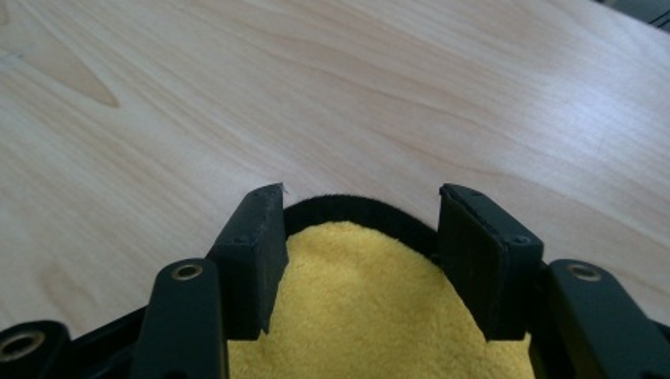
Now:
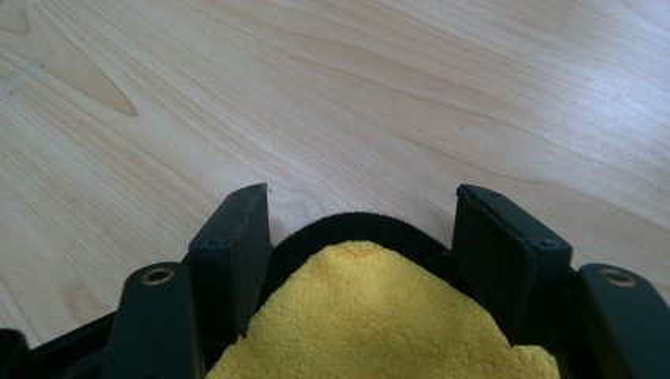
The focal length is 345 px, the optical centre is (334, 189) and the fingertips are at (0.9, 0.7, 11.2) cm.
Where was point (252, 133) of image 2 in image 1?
[231, 125]
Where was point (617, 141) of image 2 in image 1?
[568, 139]
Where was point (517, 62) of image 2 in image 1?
[481, 67]
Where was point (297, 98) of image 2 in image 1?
[276, 94]
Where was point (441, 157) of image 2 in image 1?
[411, 150]
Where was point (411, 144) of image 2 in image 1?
[383, 138]
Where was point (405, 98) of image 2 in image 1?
[378, 96]
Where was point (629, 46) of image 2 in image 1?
[579, 56]
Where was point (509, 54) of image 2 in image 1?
[474, 60]
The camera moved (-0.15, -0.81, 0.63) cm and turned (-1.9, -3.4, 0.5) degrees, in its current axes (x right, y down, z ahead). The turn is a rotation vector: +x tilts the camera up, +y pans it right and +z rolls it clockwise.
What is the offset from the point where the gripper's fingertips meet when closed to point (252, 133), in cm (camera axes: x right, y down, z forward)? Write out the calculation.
Same point in image 1: (231, 125)
Lens distortion: small
Corrected for the turn = (231, 125) rotated by (1.9, 3.4, -0.5) degrees = (252, 115)
Disparity in y = 115 − 133 = -18 px
Pixels from centre = 115 − 189 = -74 px
Depth = (focal length × move down − pixels from centre × move ahead) / disparity = (345 × (-0.81) − (-74) × 0.63) / (-18) = (-279.45 − (-46.62)) / (-18) = -232.83 / (-18) = 12.9 cm
Right of the camera = (x − centre x) × depth / focal length = (252 − 334) × 12.9 / 345 = -3.1 cm
Down from the camera = (y − centre y) × depth / focal length = (133 − 189) × 12.9 / 345 = -2.1 cm
From the fingertips = (right, down, depth) − fingertips = (-3.1, -2.1, 12.9) − (0.9, 0.7, 11.2) = (-4.0, -2.8, 1.7) cm
Between the fingers? no
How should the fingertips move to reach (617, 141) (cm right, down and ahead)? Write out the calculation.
Same point in image 1: (568, 139)
Lens distortion: small
Corrected for the turn = (568, 139) rotated by (1.9, 3.4, -0.5) degrees = (600, 123)
Disparity in y = 123 − 141 = -18 px
Pixels from centre = 123 − 189 = -66 px
Depth = (focal length × move down − pixels from centre × move ahead) / disparity = (345 × (-0.81) − (-66) × 0.63) / (-18) = (-279.45 − (-41.58)) / (-18) = -237.87 / (-18) = 13.2 cm
Right of the camera ≈ 11.0 cm
Down from the camera ≈ -1.9 cm
From the fingertips = (right, down, depth) − fingertips = (11.0, -1.9, 13.2) − (0.9, 0.7, 11.2) = (10.1, -2.6, 2.0) cm
Between the fingers? no
